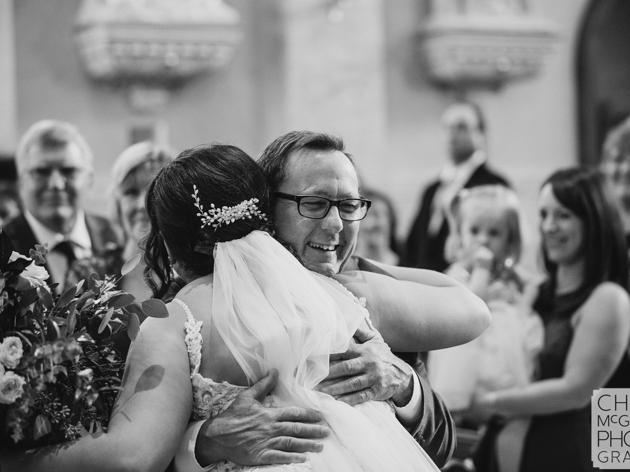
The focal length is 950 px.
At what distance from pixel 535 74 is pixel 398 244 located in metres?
2.38

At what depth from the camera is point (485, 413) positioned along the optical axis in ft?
12.0

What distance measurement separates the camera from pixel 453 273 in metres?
4.28

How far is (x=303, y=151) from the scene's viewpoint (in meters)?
2.28

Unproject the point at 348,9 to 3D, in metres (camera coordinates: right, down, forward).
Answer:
(0.26, -1.76, 7.40)

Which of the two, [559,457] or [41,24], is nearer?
[559,457]

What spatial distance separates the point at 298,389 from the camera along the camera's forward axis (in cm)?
208

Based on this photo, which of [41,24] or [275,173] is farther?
[41,24]

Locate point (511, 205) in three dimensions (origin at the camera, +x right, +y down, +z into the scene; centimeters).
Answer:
(91, -14, 440)

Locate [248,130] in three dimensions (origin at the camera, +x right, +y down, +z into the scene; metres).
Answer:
(-0.53, -0.84, 7.59)

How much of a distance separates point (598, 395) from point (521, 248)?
1.19 metres

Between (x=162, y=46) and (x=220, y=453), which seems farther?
(x=162, y=46)

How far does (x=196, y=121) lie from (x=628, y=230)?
13.1 feet

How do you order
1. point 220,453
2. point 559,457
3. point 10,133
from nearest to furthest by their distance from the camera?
point 220,453
point 559,457
point 10,133

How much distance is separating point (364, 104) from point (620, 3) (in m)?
2.94

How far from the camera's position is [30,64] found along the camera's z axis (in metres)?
7.14

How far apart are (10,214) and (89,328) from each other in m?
3.27

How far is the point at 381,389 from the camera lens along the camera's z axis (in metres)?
2.18

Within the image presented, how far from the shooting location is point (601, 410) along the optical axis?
3.20 m

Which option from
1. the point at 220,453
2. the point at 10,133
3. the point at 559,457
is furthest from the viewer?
the point at 10,133

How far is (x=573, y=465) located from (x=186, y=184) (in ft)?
6.26

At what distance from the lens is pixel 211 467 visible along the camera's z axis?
2.09 metres

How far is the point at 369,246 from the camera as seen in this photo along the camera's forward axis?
5623mm
